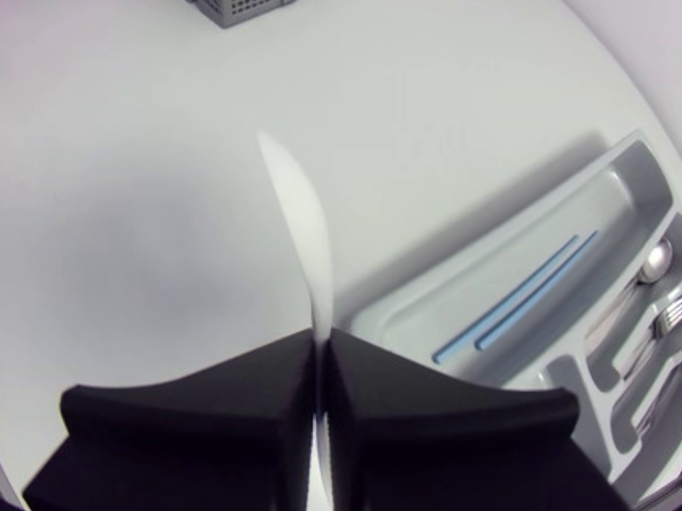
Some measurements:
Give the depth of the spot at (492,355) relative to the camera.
From the lens, the spot at (492,355) is about 23.4cm away.
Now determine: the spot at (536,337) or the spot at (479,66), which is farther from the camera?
From the camera's viewpoint, the farther of the spot at (536,337) and the spot at (479,66) is the spot at (479,66).
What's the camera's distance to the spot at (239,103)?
From the viewpoint of this photo, the spot at (239,103) is 25.4cm away.
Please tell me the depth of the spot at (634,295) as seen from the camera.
The distance between the lens and the spot at (634,295) is 27.4cm.
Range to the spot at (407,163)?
From the viewpoint of this photo, the spot at (407,163) is 26.5cm away.
